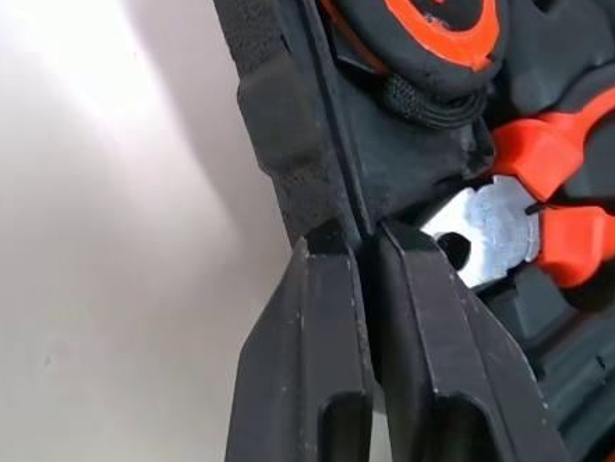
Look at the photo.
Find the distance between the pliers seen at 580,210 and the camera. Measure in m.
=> about 0.130m
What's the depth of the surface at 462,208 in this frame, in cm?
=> about 11.2cm
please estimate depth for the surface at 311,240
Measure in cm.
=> about 8.6cm
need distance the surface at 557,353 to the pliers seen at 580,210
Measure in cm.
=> about 3.5cm
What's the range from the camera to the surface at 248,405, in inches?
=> about 2.4in
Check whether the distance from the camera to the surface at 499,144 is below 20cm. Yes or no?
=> yes
